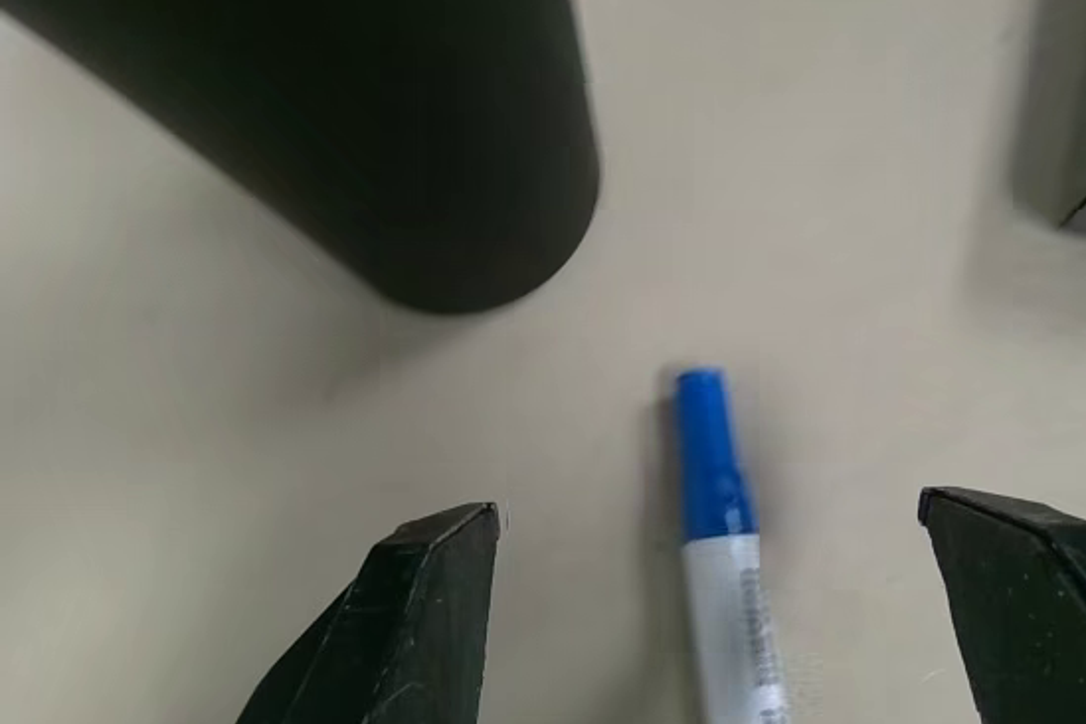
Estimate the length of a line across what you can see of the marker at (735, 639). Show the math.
Real span ~ 1.3 cm
Opposite edges: (695, 645), (771, 635)
Span in pixels = sqrt((771 - 695)**2 + (645 - 635)**2) = 77 px
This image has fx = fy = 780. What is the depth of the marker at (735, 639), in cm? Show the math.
Distance from the camera = focal length * real span / span in pixels = 780 * 1.3 / 77 = 13.2 cm
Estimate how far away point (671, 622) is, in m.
0.15
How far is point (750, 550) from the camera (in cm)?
14.1
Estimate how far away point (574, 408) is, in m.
0.16
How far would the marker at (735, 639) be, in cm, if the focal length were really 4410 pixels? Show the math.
Distance from the camera = focal length * real span / span in pixels = 4410 * 1.3 / 77 = 74.5 cm
